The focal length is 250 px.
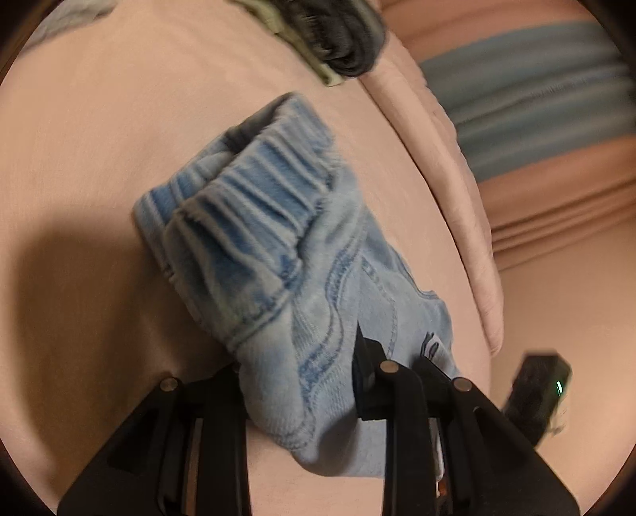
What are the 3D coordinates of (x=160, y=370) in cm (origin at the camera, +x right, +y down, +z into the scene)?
(-5.7, 3.9, 6.9)

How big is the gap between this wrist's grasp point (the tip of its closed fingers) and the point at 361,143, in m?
0.219

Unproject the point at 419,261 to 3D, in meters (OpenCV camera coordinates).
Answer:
(0.130, -0.001, 0.292)

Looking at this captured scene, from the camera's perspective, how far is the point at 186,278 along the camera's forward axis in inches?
2.78

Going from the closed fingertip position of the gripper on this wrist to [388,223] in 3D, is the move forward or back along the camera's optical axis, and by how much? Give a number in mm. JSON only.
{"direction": "forward", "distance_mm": 112}

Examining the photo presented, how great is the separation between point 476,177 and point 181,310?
4.733 ft

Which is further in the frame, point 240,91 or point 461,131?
point 461,131

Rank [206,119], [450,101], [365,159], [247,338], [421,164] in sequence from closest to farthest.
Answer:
[247,338]
[206,119]
[365,159]
[421,164]
[450,101]

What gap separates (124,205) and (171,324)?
0.049m

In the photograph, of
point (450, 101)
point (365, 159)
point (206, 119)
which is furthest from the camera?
point (450, 101)

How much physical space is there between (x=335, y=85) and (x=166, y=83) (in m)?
0.240

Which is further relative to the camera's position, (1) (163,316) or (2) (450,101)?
(2) (450,101)

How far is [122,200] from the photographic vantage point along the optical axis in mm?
69

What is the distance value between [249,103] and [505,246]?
1.810m

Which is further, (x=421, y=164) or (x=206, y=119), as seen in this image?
(x=421, y=164)

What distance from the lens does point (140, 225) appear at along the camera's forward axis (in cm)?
7.5

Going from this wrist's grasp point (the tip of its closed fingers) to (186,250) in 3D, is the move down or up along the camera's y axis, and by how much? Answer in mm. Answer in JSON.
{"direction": "up", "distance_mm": 39}

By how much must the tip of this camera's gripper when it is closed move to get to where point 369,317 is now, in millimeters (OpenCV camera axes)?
(35, 2, 28)

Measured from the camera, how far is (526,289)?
48.68 inches

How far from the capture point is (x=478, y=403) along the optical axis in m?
0.053

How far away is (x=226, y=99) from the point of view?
119 mm

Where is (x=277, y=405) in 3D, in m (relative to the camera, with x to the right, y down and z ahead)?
(-0.011, 0.041, 0.061)

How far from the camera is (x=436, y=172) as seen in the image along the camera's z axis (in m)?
0.420

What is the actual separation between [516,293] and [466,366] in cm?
136.9

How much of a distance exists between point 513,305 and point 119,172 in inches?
73.37

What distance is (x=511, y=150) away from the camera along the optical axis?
871 millimetres

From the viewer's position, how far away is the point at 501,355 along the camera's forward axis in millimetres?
1069
